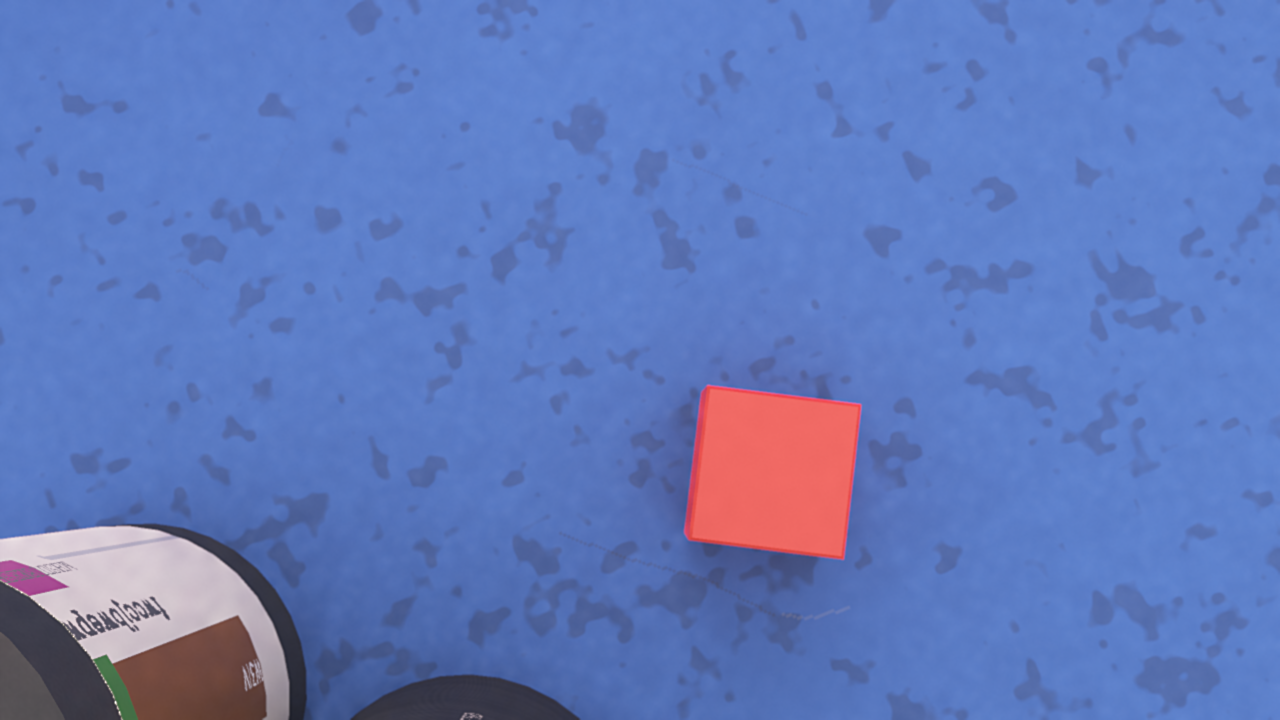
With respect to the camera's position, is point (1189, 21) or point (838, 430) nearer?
point (838, 430)

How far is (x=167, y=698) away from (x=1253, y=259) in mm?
226

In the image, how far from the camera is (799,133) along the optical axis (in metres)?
0.300

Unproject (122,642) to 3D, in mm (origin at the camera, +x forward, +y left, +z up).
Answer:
(208, 75, -41)

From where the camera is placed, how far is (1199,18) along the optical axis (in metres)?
0.302

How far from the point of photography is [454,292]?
0.979 ft

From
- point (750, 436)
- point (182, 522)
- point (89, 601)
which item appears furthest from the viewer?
point (182, 522)

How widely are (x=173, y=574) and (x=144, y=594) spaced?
20mm

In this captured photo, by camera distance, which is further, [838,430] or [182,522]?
[182,522]

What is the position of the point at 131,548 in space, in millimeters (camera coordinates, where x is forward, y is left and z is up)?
(251, 89, -33)

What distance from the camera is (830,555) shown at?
266mm

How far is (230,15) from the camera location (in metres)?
0.302

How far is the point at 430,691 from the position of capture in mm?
268

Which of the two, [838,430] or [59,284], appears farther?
[59,284]

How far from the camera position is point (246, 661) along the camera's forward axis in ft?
0.836

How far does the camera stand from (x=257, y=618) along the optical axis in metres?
0.272

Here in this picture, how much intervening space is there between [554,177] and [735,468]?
76mm

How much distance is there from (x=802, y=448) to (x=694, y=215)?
0.059m

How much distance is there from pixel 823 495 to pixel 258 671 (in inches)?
4.23

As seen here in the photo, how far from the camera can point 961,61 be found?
11.87 inches

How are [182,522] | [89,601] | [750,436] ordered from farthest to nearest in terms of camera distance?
1. [182,522]
2. [750,436]
3. [89,601]

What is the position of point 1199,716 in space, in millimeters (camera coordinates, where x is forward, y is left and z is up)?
(292, -113, -72)
